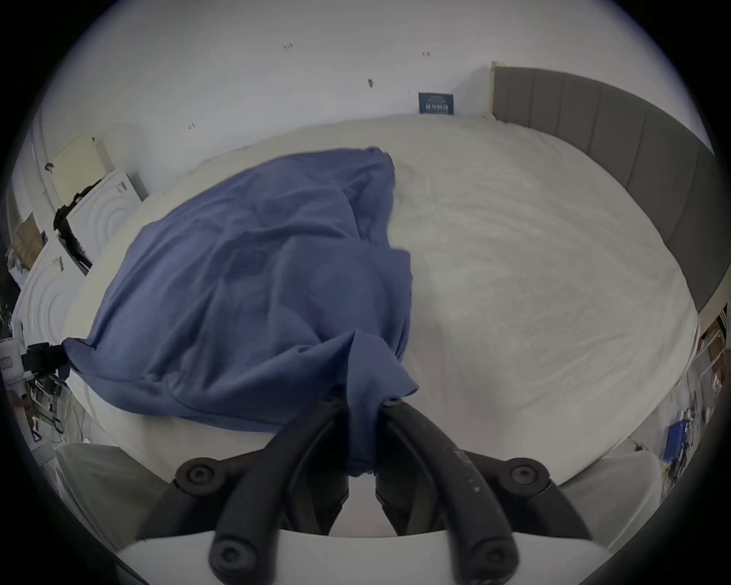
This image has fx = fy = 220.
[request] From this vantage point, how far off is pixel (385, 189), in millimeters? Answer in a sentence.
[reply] Pixel (385, 189) sits 241 mm from the camera.
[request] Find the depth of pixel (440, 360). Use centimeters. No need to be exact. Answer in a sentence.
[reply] Pixel (440, 360) lies at roughly 13 cm from the camera.
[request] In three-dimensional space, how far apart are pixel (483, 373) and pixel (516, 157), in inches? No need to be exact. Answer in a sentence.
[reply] The real-world distance between pixel (483, 373) and pixel (516, 157) is approximately 18 in.
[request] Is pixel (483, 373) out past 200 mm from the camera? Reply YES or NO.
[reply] NO
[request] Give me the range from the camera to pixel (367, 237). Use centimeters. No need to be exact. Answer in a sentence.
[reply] Along the camera's viewing axis, pixel (367, 237) is 20 cm out.
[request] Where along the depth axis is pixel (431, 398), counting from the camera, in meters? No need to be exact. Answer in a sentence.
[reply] Measured from the camera, pixel (431, 398) is 0.12 m away.
